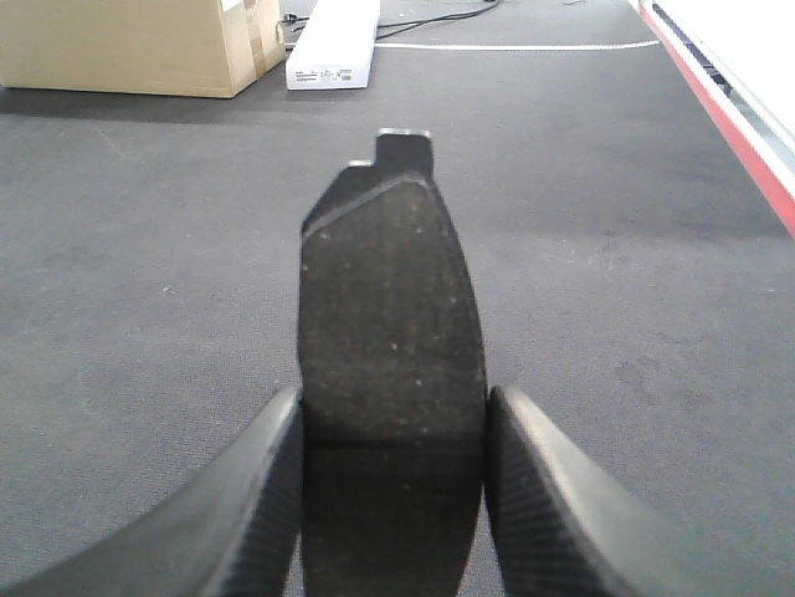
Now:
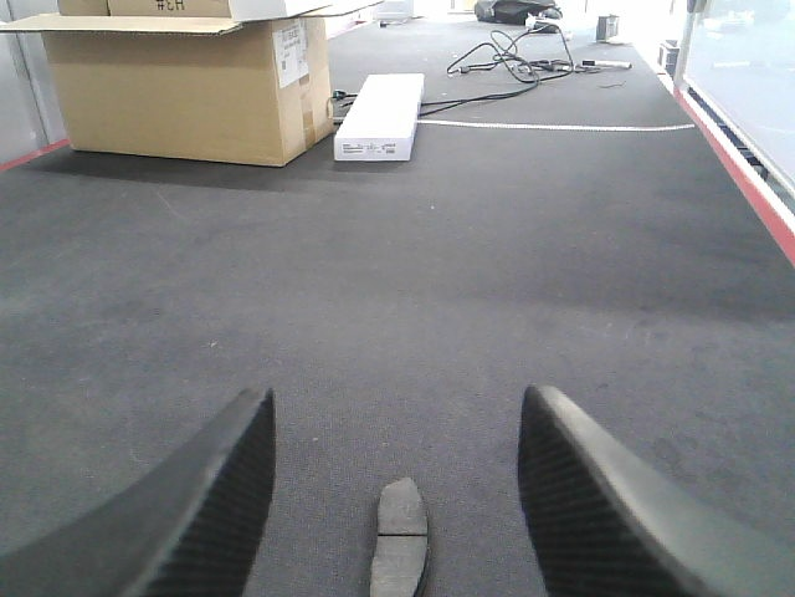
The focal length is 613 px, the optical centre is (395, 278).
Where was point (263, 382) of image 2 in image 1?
[220, 325]
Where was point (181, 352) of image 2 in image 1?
[132, 299]
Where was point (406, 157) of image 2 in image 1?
[363, 84]
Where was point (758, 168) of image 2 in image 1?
[723, 86]
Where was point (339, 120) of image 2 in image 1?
[291, 45]
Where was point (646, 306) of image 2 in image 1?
[610, 231]
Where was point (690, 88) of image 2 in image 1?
[654, 5]
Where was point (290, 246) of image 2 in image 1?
[243, 183]
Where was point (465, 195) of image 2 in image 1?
[425, 123]
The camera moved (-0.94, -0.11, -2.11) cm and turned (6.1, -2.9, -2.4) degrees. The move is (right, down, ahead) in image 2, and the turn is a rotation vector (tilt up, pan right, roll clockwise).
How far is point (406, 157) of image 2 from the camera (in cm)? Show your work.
Match in image 1: (363, 84)
Lens distortion: small
Without the rotation = (363, 84) rotated by (-6.1, 2.9, 2.4) degrees = (401, 153)
Shift in x = 401 - 406 = -5 px, too small to triangulate
Depth ≈ 113.0 cm
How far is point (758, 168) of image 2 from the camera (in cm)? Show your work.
Match in image 1: (723, 86)
Lens distortion: small
Without the rotation = (723, 86) rotated by (-6.1, 2.9, 2.4) degrees = (761, 166)
Shift in x = 761 - 758 = 3 px, too small to triangulate
Depth ≈ 108.4 cm
